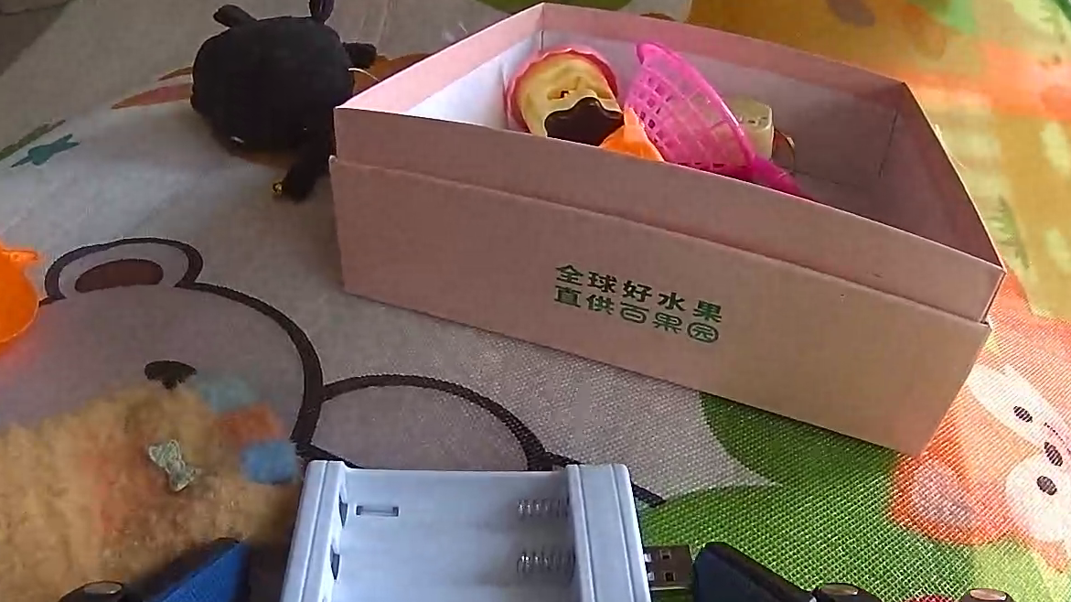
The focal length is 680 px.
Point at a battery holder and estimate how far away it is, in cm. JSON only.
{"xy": [468, 574], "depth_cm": 12.8}
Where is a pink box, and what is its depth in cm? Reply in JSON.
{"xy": [642, 281], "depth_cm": 17.9}
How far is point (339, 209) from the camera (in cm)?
21.0
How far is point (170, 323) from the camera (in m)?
0.22
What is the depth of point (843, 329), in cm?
16.0
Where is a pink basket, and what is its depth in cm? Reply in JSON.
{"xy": [688, 116], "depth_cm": 25.8}
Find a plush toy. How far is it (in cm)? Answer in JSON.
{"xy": [276, 84], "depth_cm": 29.6}
